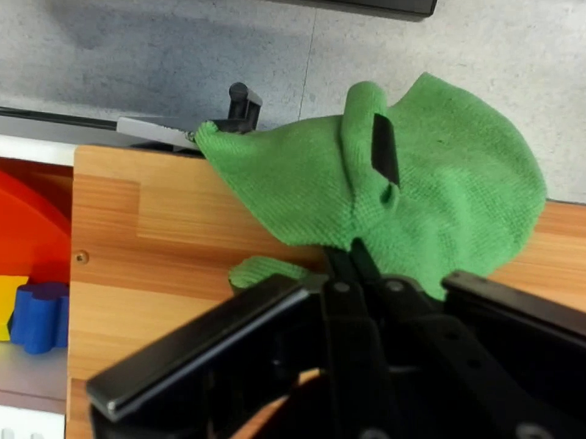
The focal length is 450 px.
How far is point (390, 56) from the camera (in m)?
0.747
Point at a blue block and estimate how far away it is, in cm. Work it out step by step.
Position in the image: (39, 321)
Edges: (38, 354), (41, 284)
Apparent span = √((41 − 38)² + (354 − 284)²) = 70 px
Actual span ≈ 4.9 cm
Distance from the camera = focal length × actual span ÷ apparent span = 450 × 4.9 ÷ 70 = 31.5 cm
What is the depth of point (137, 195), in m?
0.238
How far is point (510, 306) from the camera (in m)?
0.114
